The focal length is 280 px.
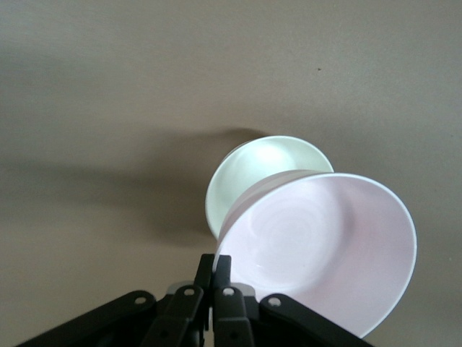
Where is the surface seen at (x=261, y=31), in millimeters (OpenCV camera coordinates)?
(24, -125, 238)

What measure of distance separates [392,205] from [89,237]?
0.871ft

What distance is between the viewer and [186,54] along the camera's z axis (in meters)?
0.24

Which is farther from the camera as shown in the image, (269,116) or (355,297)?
(269,116)

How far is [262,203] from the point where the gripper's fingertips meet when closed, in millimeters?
56

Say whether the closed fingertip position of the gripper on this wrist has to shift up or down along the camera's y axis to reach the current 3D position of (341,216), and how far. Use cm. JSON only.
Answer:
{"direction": "up", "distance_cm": 3.6}

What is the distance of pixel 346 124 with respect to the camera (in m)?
0.28

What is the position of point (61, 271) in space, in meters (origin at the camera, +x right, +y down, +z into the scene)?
(-0.176, 0.097, 0.284)

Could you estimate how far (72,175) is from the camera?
25.4cm

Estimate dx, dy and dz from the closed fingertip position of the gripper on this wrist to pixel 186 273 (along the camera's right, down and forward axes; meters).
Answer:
(-0.042, 0.043, 0.141)

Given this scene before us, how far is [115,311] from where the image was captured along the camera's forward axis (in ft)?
0.35

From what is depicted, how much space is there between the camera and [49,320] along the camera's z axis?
0.985 feet

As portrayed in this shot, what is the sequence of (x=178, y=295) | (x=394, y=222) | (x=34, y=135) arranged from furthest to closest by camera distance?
(x=34, y=135) > (x=394, y=222) > (x=178, y=295)

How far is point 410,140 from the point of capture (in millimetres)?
290

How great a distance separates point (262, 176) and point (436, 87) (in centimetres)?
19.5

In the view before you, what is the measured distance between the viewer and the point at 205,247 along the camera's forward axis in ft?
0.98

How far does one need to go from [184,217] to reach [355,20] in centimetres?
24.3

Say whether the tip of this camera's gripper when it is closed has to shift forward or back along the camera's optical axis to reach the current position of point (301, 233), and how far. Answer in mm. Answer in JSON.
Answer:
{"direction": "forward", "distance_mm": 25}

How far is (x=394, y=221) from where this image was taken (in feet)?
0.53

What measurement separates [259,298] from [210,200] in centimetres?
8.9

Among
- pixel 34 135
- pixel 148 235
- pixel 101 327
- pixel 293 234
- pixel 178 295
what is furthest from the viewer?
pixel 148 235

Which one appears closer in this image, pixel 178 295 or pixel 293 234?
pixel 178 295

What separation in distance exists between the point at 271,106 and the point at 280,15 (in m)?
0.07

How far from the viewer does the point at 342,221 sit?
0.605 feet

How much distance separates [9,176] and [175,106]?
160 mm

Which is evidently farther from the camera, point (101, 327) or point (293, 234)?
point (293, 234)

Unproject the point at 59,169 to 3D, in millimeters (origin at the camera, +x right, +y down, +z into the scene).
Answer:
(-158, -6, 251)
